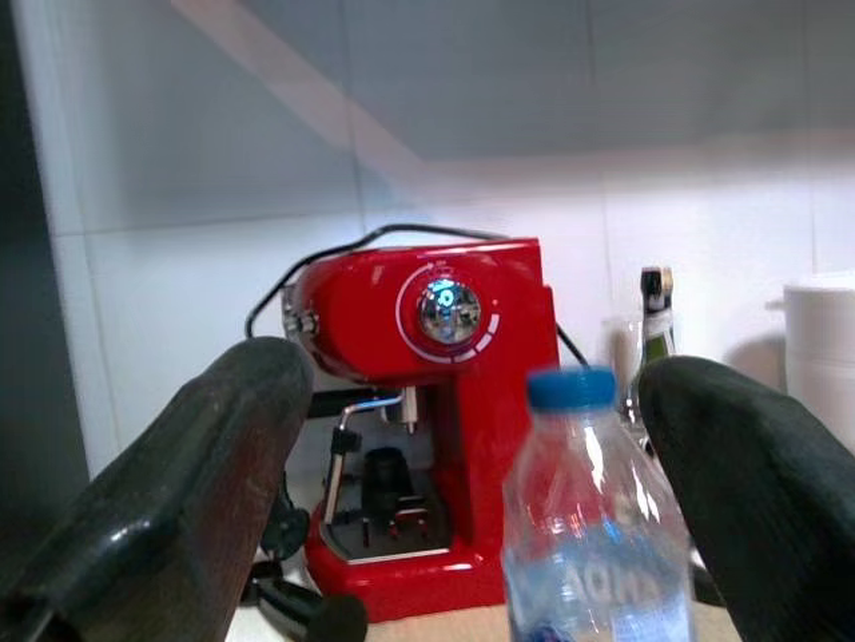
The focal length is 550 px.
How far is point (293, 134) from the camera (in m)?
0.573
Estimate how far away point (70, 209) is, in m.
0.537
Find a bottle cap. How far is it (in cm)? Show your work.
Position in the image: (573, 388)
Edge pixels: (528, 392), (617, 386)
Apparent size = sqrt((617 - 528)^2 + (392 - 386)^2) = 89 px
True size ≈ 2.9 cm
Distance = focal length * true size / apparent size = 550 * 2.9 / 89 = 17.9 cm
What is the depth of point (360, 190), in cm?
59.0
